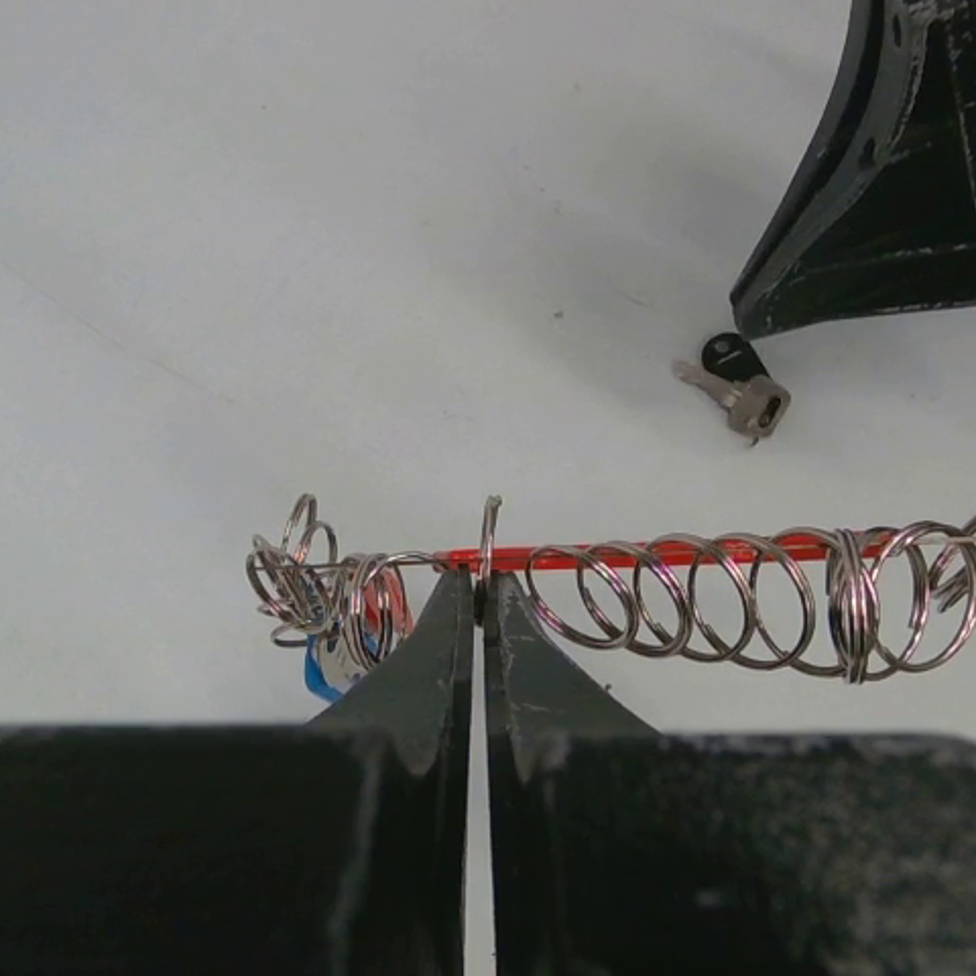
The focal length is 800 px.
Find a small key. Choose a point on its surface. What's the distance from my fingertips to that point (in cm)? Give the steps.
Where the fingertips would meet: pixel (479, 589), depth ~ 14.9 cm
Small key: pixel (733, 375), depth ~ 34.5 cm
Ahead = object depth - fingertip depth = 34.5 - 14.9 = 19.6 cm
Right of the fingertips ~ 10.8 cm
Down from the fingertips ~ -7.0 cm
Distance = sqrt(ahead**2 + right**2 + down**2) = sqrt(19.6**2 + 10.8**2 + (-7.0)**2) = 23.4 cm
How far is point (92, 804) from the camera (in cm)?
3.3
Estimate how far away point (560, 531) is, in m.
0.337
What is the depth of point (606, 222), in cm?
38.2
